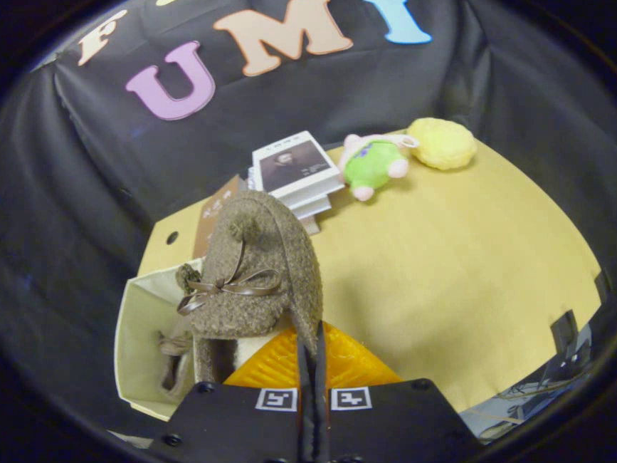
<question>How much larger is the depth of the knobbly yellow ball at (443, 144) than that of the table at (458, 269)?</question>
<answer>9.7 centimeters</answer>
<question>What's the z-distance of the open storage box at (137, 340) from the camera?</question>
<answer>28.8 centimeters</answer>
<question>How far does the camera sit from the green plush toy at (373, 167)?</question>
<answer>44.5 centimeters</answer>
<question>I need to know which is nearer the camera, pixel (484, 177) or pixel (319, 337).</question>
<answer>Pixel (319, 337)</answer>
